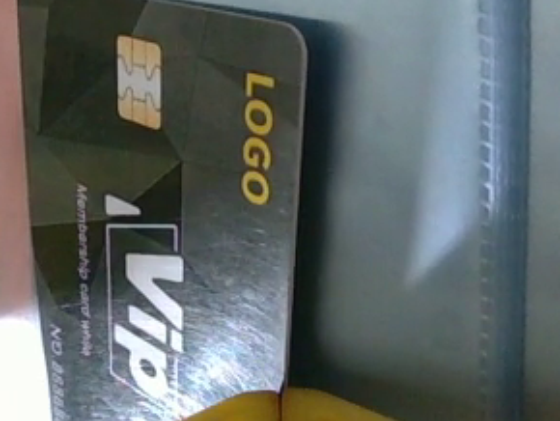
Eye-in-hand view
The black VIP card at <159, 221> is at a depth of 0.102m.
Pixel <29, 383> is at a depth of 0.145m.
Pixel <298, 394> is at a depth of 0.089m.
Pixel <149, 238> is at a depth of 0.104m.
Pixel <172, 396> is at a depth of 0.110m.
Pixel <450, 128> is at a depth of 0.080m.
